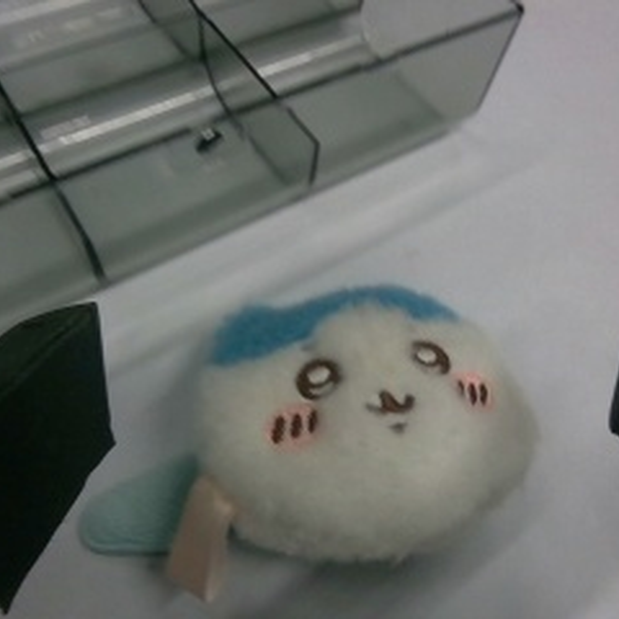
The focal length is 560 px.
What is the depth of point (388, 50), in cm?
19.3
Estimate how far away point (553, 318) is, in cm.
14.7
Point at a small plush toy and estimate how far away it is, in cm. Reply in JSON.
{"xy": [364, 421], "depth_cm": 9.5}
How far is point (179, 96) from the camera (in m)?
0.17
